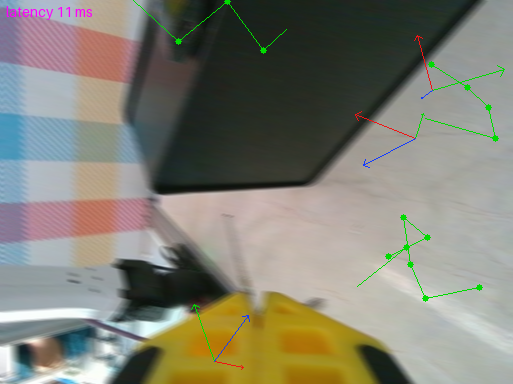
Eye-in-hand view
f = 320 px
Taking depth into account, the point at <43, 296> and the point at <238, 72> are 369 mm apart.
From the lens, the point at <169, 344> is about 65 mm away.
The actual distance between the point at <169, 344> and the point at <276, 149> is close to 196 mm.
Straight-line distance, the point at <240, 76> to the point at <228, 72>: 8 mm.
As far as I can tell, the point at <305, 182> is 323 mm from the camera.
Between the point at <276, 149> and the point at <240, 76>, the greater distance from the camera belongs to the point at <276, 149>.
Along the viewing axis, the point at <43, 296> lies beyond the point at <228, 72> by 206 mm.
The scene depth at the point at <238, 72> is 170 mm.
